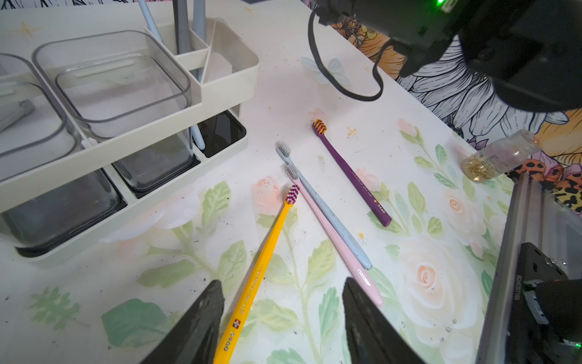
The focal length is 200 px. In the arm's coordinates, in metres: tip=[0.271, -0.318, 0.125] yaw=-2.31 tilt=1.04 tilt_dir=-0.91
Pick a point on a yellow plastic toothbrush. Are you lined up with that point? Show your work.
Yellow plastic toothbrush: pixel (231, 335)
Spot straight below the gripper: (252, 300)
Offset right in the picture ≈ -0.016 m
Offset up in the picture ≈ -0.024 m
Picture right, in the arm's axes = (cos(yaw), sin(yaw)) = (cos(-2.31), sin(-2.31)) = (-0.674, -0.739)
Picture up, in the arm's axes = (-sin(yaw), cos(yaw)) = (0.739, -0.674)
Move = offset right · picture right + offset up · picture up = -0.016 · (-0.674, -0.739) + (-0.024) · (0.739, -0.674) = (-0.007, 0.028) m
New position = tip + move = (0.271, -0.318) + (-0.007, 0.028) = (0.264, -0.290) m
Length of the move = √((-0.007)² + 0.028²) = 0.029 m
Lined up (within 0.02 m)? 0.029 ≥ 0.02, so no
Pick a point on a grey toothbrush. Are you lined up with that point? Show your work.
Grey toothbrush: pixel (283, 152)
Spot straight below the gripper: (252, 300)
Offset right in the picture ≈ 0.032 m
Offset up in the picture ≈ 0.171 m
Picture right, in the arm's axes = (cos(yaw), sin(yaw)) = (cos(-2.31), sin(-2.31)) = (-0.674, -0.739)
Picture up, in the arm's axes = (-sin(yaw), cos(yaw)) = (0.739, -0.674)
Move = offset right · picture right + offset up · picture up = 0.032 · (-0.674, -0.739) + 0.171 · (0.739, -0.674) = (0.105, -0.139) m
New position = tip + move = (0.271, -0.318) + (0.105, -0.139) = (0.376, -0.457) m
Length of the move = √(0.105² + (-0.139)²) = 0.174 m
Lined up (within 0.02 m)? 0.174 ≥ 0.02, so no
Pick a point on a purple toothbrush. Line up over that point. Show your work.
Purple toothbrush: pixel (318, 125)
Spot straight below the gripper: (252, 300)
Offset right in the picture ≈ 0.087 m
Offset up in the picture ≈ 0.227 m
Picture right, in the arm's axes = (cos(yaw), sin(yaw)) = (cos(-2.31), sin(-2.31)) = (-0.674, -0.739)
Picture up, in the arm's axes = (-sin(yaw), cos(yaw)) = (0.739, -0.674)
Move = offset right · picture right + offset up · picture up = 0.087 · (-0.674, -0.739) + 0.227 · (0.739, -0.674) = (0.109, -0.217) m
New position = tip + move = (0.271, -0.318) + (0.109, -0.217) = (0.380, -0.535) m
Length of the move = √(0.109² + (-0.217)²) = 0.243 m
Lined up to begin with (within 0.02 m)? 0.243 ≥ 0.02, so no
